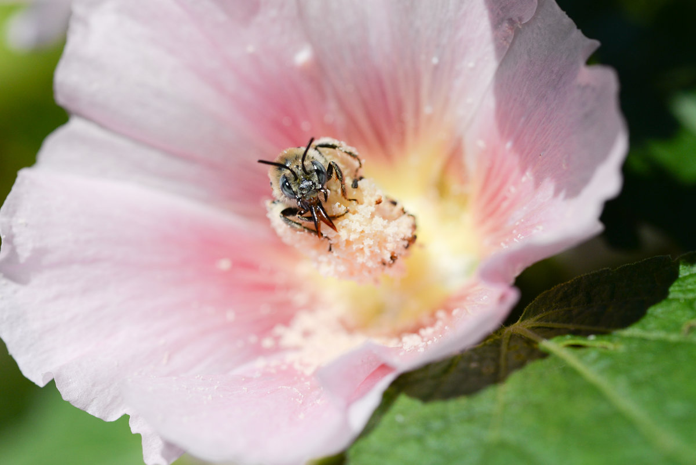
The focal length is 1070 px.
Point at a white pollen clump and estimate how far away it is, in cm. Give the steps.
Pixel: (354, 233)
Opposite edges: (275, 230), (414, 236)
Span in pixels = sqrt((414 - 275)**2 + (236 - 230)**2) = 139 px
Physical span ~ 1.4 cm
Distance from the camera = focal length * physical span / span in pixels = 1070 * 1.4 / 139 = 10.8 cm
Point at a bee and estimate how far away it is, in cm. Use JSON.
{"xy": [310, 181], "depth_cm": 10.1}
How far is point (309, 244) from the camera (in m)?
0.107
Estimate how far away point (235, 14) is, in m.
0.106
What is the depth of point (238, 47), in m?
0.107
